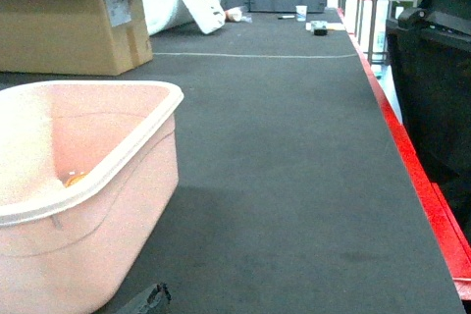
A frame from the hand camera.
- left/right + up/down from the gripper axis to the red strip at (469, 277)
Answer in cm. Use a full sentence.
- In the tool frame, pointing the fingers straight at the red strip at (469, 277) calls for a shift of 18.6 centimeters right and 21.2 centimeters down.
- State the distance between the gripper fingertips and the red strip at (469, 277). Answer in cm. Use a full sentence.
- Measured at the fingertips, my distance to the red strip at (469, 277) is 38.4 centimeters.
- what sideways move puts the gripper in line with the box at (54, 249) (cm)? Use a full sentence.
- Measured sideways from the fingers, the position of the box at (54, 249) is 19.0 centimeters left.
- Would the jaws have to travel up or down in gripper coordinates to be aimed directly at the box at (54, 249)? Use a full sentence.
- For pointing at the box at (54, 249), the required vertical shift in the gripper frame is down.
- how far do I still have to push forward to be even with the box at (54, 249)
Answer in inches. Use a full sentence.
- Depth-wise, along the approach, the box at (54, 249) lies in front of the fingers by 6.4 inches.
